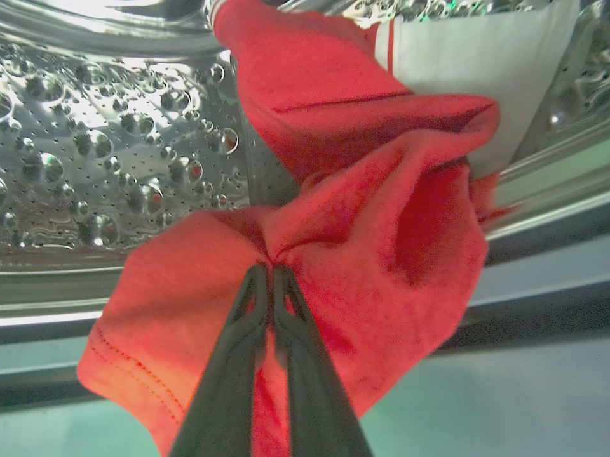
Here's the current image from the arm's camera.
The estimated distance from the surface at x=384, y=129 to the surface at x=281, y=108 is 0.055 metres.
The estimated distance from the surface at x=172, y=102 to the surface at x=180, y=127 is 0.022 metres.
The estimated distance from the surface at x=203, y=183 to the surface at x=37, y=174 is 0.111 metres.
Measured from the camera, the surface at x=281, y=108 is 0.170 metres away.
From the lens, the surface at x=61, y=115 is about 0.210 metres away.
